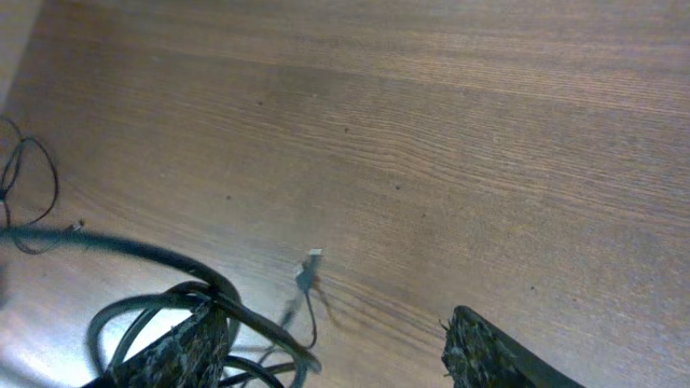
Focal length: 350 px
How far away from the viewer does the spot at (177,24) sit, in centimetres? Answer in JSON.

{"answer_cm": 55.6}

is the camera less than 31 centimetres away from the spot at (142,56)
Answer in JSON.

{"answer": false}

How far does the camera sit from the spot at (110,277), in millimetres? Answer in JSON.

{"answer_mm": 509}

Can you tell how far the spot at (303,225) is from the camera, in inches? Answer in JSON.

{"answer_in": 16.2}

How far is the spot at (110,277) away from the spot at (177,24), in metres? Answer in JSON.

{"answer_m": 0.405}

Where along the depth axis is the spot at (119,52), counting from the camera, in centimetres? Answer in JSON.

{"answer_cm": 59.7}

